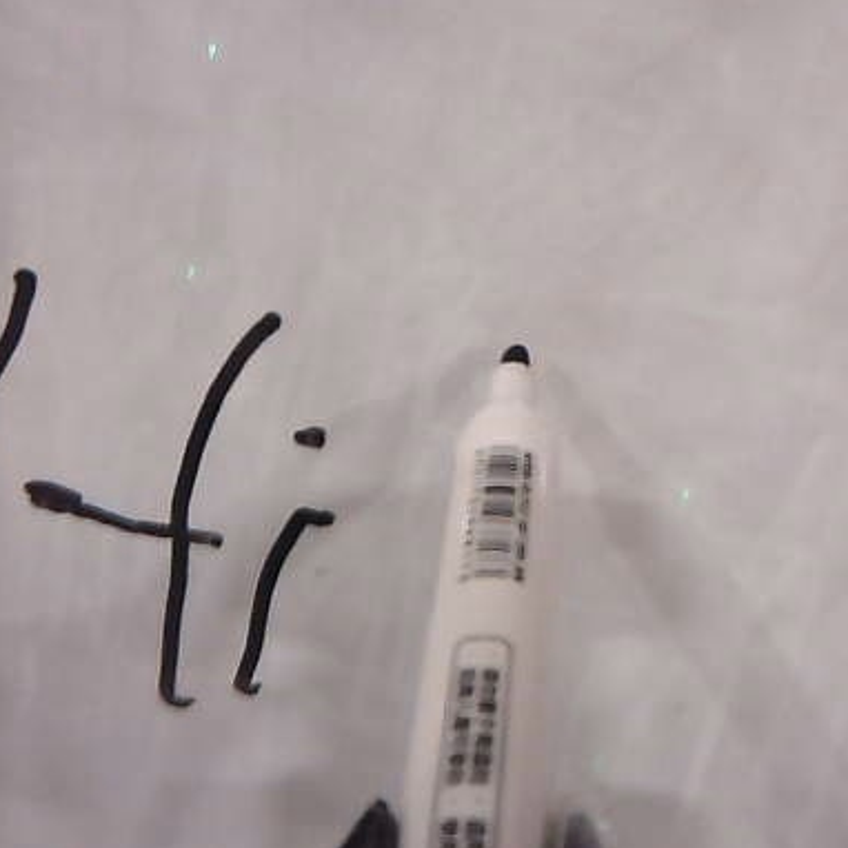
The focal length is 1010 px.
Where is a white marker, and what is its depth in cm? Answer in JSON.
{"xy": [473, 813], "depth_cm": 9.2}
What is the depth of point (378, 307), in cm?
17.1
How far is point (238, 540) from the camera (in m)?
0.188
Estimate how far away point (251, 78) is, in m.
0.160
